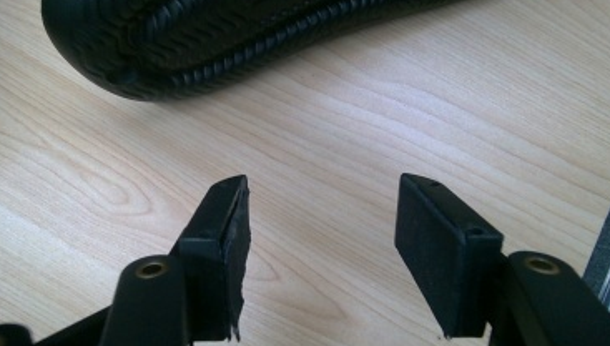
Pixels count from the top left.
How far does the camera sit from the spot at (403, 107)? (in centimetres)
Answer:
20.3 cm
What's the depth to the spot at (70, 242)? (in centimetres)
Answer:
18.3 cm
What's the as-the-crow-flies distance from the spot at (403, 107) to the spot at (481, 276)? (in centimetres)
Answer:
14.3 cm
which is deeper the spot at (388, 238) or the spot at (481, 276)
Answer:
The spot at (388, 238)
